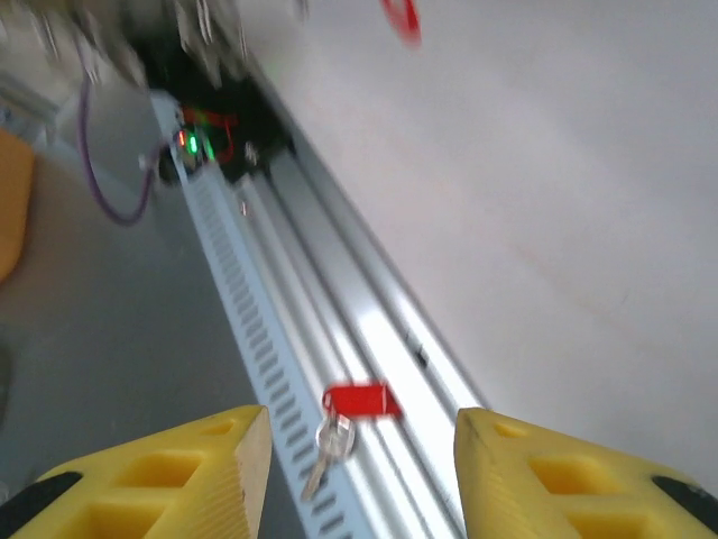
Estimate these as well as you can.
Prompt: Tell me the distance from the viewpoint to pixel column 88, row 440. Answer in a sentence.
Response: The photo places pixel column 88, row 440 at a depth of 36.9 cm.

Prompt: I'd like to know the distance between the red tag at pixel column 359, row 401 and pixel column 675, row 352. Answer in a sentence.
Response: The distance from the red tag at pixel column 359, row 401 to pixel column 675, row 352 is 16.3 cm.

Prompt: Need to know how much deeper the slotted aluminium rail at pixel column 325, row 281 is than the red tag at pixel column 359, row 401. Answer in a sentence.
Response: The camera's distance to the slotted aluminium rail at pixel column 325, row 281 is greater than its distance to the red tag at pixel column 359, row 401 by 4.8 cm.

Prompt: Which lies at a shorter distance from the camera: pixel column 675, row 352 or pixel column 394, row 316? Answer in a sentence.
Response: When pixel column 675, row 352 and pixel column 394, row 316 are compared by distance to the camera, the closer is pixel column 675, row 352.

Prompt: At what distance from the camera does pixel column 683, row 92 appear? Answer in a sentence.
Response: Pixel column 683, row 92 appears at a camera distance of 23.9 cm.

